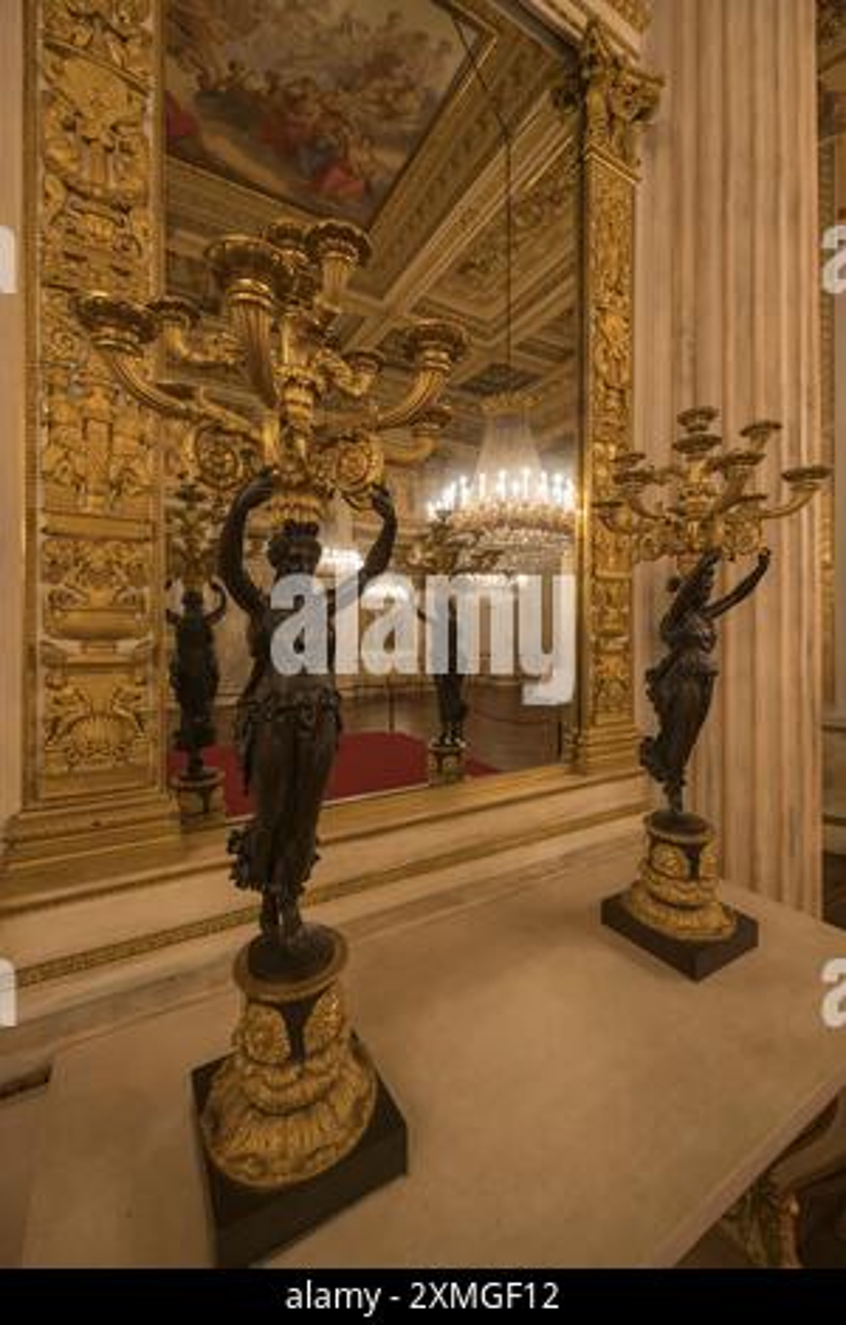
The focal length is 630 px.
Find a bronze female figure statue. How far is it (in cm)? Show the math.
Pixel: (289, 731)
Opposite edges: (272, 477), (277, 974)
Size in the image = sqrt((277 - 272)^2 + (974 - 477)^2) = 497 px
True size: about 41.8 cm
Distance = focal length * true size / size in the image = 630 * 41.8 / 497 = 53.0 cm
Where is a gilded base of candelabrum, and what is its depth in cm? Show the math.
Pixel: (289, 1083)
Opposite edges: (266, 1191), (334, 934)
Size in the image = sqrt((334 - 266)^2 + (1191 - 934)^2) = 266 px
True size: about 23.1 cm
Distance = focal length * true size / size in the image = 630 * 23.1 / 266 = 54.7 cm
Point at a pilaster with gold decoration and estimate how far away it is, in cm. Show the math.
Pixel: (607, 384)
Opposite edges: (602, 768), (607, 35)
Size in the image = sqrt((607 - 602)^2 + (768 - 35)^2) = 733 px
True size: about 149.8 cm
Distance = focal length * true size / size in the image = 630 * 149.8 / 733 = 128.8 cm
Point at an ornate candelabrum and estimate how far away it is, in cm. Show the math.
Pixel: (291, 720)
Opposite edges: (283, 221), (291, 1236)
Size in the image = sqrt((291 - 283)^2 + (1236 - 221)^2) = 1015 px
True size: about 84.7 cm
Distance = focal length * true size / size in the image = 630 * 84.7 / 1015 = 52.6 cm
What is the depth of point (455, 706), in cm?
122.9
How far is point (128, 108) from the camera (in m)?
0.790
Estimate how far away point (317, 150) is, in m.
1.130
